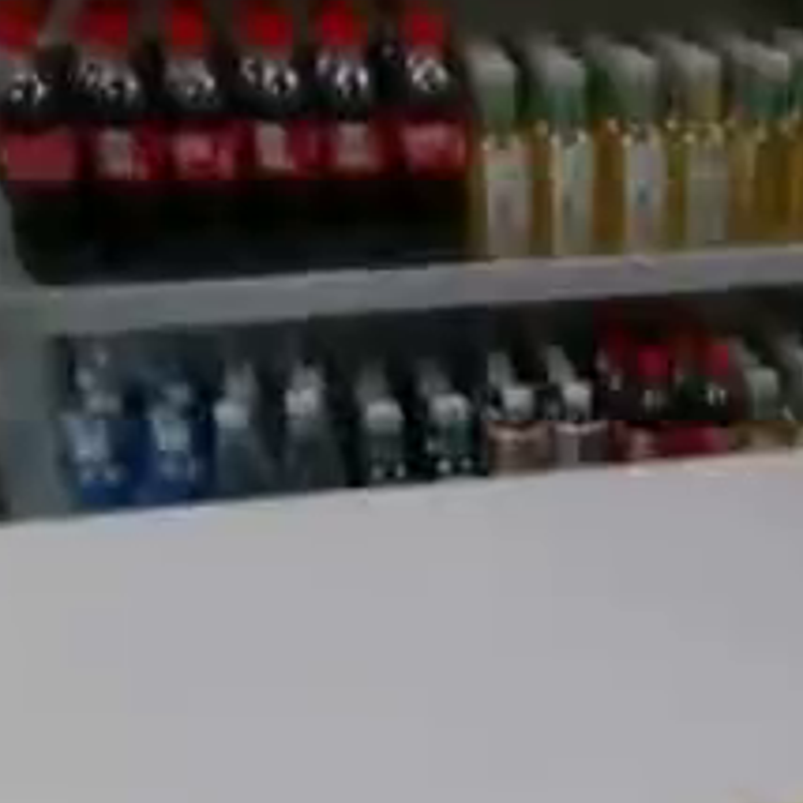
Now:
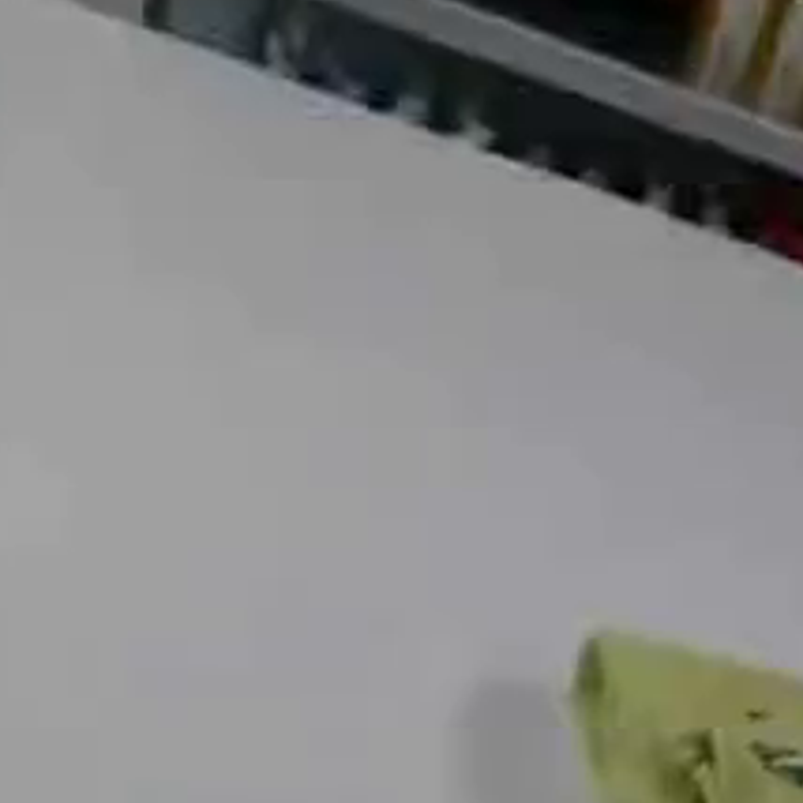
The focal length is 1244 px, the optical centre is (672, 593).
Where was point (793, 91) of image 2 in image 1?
[580, 225]
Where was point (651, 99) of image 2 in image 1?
[451, 287]
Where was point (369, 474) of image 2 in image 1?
out of view
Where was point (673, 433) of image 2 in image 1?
[671, 737]
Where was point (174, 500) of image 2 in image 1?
out of view
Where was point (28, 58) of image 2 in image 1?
out of view
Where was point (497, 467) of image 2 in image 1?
out of view
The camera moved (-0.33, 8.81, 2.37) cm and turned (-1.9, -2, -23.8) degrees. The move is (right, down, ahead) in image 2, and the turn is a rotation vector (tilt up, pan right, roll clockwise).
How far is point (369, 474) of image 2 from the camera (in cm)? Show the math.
In image 1: out of view, so can't triangulate
Depth: about 32.2 cm
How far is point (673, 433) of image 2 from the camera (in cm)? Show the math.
In image 1: (671, 737)
Lens distortion: small
Without the rotation = (671, 737) rotated by (1.9, 2, 23.8) degrees = (664, 693)
Shift in y = 693 - 433 = 260 px
Pixels from centre = 693 - 593 = 100 px
Depth = (focal length * move down - pixels from centre * move ahead) / shift = (1244 * 8.81 - 100 * 2.37) / 260 = (10959.64 - 237) / 260 = 10722.64 / 260 = 41.2 cm
